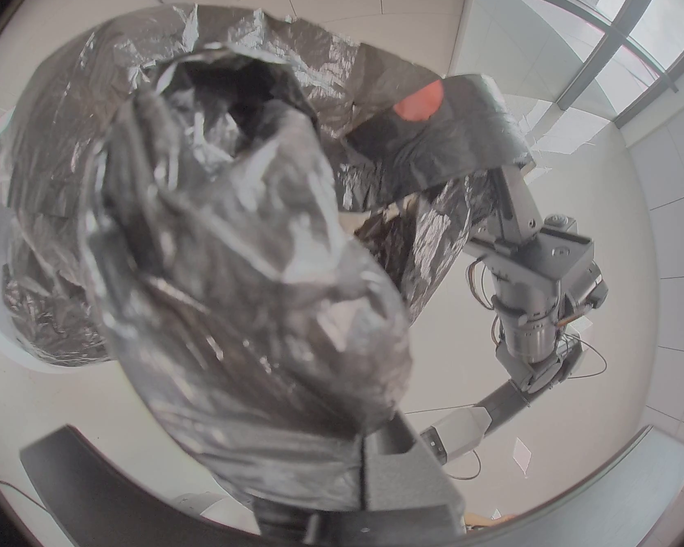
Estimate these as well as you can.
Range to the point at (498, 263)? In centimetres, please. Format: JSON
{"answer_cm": 13.2}
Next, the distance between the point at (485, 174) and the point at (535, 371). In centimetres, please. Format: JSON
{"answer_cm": 20.3}
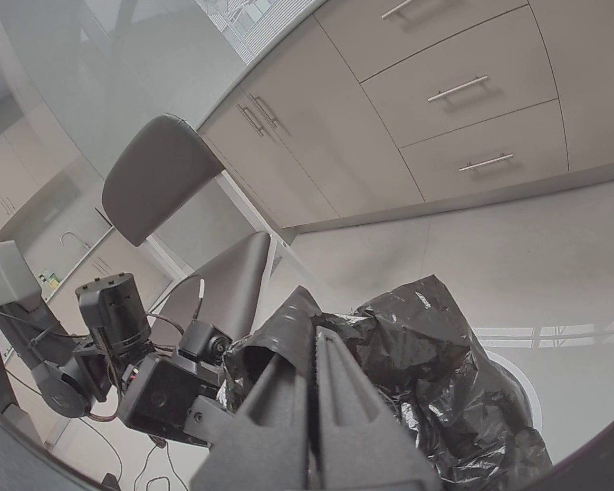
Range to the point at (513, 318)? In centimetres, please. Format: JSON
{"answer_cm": 47.6}
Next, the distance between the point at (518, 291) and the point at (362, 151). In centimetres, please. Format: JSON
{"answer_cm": 59.6}
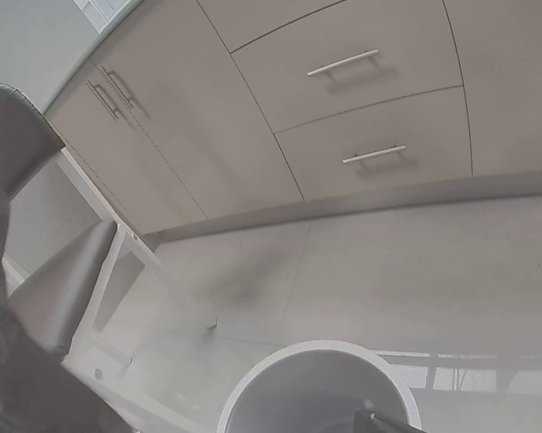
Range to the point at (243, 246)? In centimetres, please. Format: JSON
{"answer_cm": 102.2}
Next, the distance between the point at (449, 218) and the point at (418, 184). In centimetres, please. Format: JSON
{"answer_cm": 12.2}
